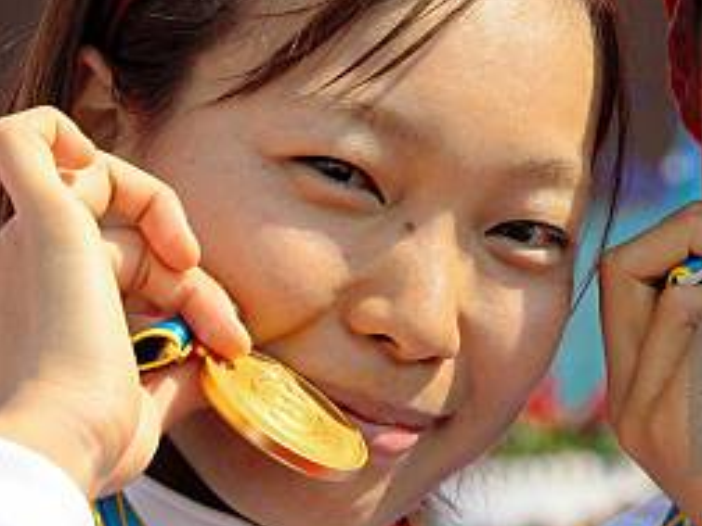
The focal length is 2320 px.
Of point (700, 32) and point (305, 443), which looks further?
point (700, 32)

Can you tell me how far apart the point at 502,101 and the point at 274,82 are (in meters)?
0.27

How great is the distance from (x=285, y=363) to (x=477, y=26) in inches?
17.8

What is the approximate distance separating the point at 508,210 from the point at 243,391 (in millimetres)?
384

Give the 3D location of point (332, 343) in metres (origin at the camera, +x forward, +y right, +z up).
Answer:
(2.68, -0.02, -0.09)

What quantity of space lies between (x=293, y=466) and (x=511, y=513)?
374cm

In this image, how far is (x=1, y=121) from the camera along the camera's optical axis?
101 inches

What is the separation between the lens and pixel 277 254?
265 centimetres

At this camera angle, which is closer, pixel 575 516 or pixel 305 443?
pixel 305 443

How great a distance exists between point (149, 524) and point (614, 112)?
77 centimetres

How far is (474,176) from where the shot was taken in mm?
2669

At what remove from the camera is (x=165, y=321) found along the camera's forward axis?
260 cm

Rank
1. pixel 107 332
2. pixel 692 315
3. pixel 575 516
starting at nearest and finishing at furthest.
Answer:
pixel 107 332, pixel 692 315, pixel 575 516

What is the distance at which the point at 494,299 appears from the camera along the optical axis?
2715 mm

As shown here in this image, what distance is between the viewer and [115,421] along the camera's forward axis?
7.90ft

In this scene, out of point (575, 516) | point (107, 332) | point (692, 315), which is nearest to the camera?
point (107, 332)

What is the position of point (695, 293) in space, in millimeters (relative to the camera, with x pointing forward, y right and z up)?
(2899, 433, -39)

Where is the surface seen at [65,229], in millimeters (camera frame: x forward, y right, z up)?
(2461, -298, 35)

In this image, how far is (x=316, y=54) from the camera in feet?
8.82

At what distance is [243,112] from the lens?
2.70m

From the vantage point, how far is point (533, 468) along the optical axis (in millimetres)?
6482

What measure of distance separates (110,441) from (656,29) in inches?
121

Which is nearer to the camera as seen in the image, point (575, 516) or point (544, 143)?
point (544, 143)
